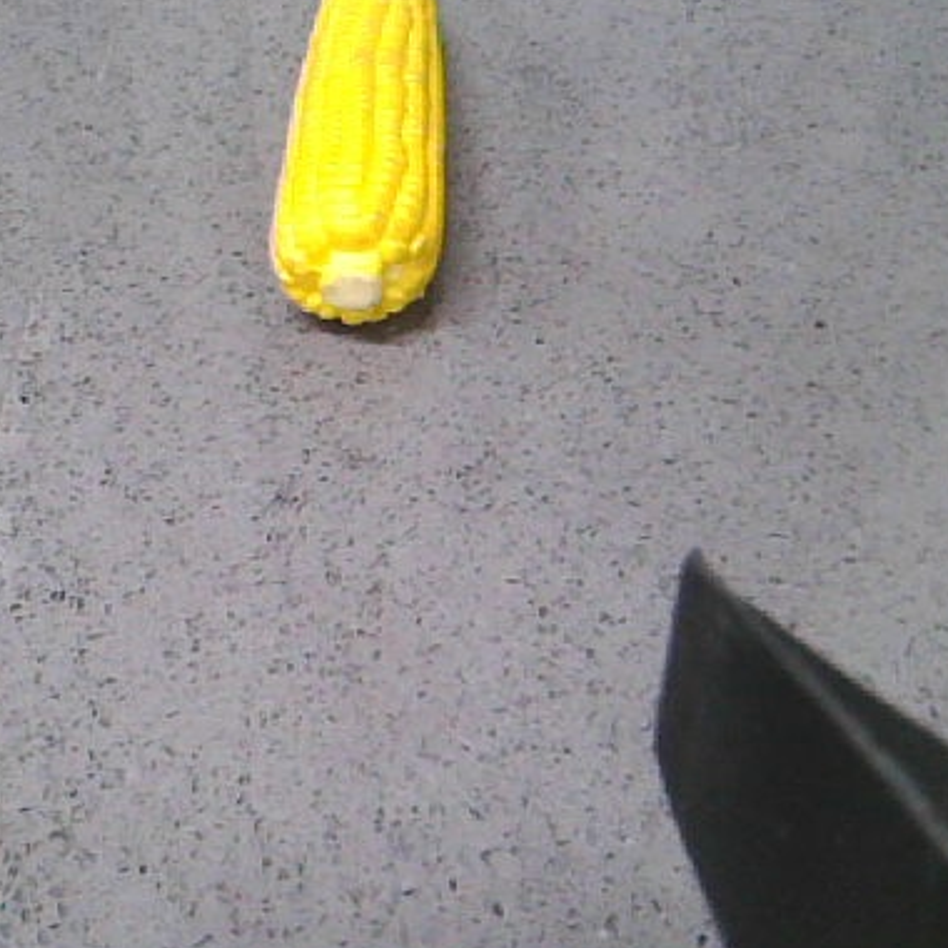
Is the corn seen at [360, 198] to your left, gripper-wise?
No.
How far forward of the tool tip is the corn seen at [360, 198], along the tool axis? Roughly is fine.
About 24 cm.
